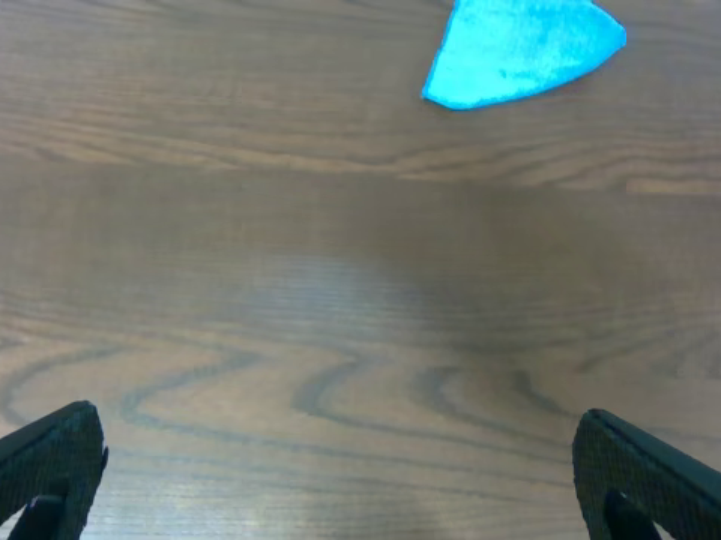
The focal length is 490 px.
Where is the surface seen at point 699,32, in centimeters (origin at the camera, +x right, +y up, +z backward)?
(39.5, 27.9, -58.5)

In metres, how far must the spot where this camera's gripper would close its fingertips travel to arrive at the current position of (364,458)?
0.288

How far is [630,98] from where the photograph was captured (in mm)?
534

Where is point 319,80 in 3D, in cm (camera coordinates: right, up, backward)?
(-4.4, 20.1, -51.1)

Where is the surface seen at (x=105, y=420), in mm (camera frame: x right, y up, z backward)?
(-192, -114, -357)

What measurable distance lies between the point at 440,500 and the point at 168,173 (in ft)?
1.195

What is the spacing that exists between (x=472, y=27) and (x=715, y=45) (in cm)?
28.9

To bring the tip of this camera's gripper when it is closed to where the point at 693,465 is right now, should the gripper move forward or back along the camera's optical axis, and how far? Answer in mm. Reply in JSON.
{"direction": "back", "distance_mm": 22}

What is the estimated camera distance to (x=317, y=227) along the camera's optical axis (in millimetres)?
439

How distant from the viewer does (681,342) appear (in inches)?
16.58

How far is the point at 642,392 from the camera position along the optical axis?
0.400 m

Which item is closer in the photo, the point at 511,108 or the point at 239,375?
the point at 239,375

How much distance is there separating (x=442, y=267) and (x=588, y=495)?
0.343 meters

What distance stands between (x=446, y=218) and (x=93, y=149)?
1.127ft

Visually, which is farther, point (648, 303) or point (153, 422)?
point (648, 303)

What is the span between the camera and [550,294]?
1.409 ft

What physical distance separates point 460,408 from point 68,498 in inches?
13.17

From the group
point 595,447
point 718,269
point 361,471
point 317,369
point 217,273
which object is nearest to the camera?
point 595,447

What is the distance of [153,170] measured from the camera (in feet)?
1.474

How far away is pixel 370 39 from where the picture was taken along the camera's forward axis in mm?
542

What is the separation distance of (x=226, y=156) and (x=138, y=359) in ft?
0.671

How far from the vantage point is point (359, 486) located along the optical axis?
1.163 ft

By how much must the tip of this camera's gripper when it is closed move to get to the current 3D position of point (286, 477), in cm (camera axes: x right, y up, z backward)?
(-4.9, -11.7, -25.8)

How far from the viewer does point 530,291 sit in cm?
42.9

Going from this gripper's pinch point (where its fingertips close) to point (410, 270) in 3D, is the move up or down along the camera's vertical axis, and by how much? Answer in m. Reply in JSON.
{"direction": "up", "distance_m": 0.034}

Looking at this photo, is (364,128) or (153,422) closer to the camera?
(153,422)

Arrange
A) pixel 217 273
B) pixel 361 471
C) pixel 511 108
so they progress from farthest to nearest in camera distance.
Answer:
pixel 511 108
pixel 217 273
pixel 361 471
